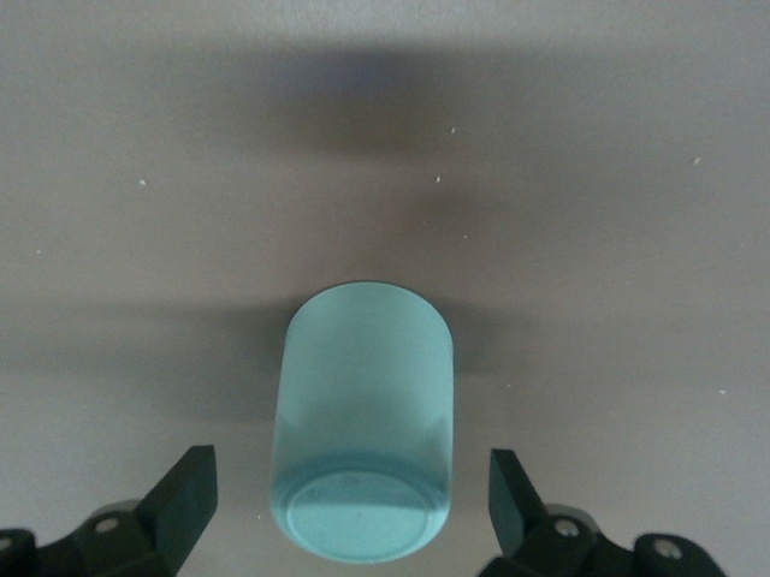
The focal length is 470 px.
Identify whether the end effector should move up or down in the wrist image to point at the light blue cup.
Up.
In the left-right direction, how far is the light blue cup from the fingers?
Right by 0.3 cm.
